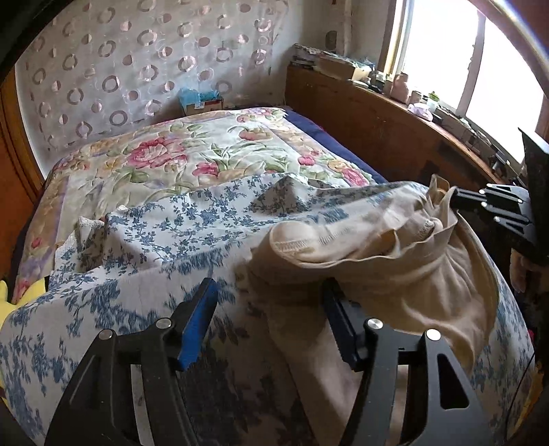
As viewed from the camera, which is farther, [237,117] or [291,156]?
[237,117]

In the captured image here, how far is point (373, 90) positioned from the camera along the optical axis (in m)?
1.19

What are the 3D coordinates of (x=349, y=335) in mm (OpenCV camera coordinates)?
(31, 40, 71)

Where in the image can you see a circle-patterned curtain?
[137,65]

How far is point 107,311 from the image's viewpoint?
11.7cm

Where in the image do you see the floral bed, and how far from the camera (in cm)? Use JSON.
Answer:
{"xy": [192, 154], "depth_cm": 74.9}

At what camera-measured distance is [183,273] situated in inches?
5.81

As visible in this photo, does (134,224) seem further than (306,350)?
Yes

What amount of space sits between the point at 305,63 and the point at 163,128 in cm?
141.7

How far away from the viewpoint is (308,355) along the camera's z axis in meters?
0.10

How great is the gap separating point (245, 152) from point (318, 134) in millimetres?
458

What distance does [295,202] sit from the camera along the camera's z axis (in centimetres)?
50.7

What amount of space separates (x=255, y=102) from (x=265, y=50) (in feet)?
1.76

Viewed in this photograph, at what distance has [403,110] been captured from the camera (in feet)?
3.11

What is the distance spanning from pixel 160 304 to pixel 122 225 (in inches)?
13.33

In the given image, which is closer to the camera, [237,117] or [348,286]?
[348,286]

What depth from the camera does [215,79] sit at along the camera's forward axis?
141.9 cm

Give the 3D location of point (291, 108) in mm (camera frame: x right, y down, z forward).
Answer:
(219, -1190, 1807)

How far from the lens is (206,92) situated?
4.753ft
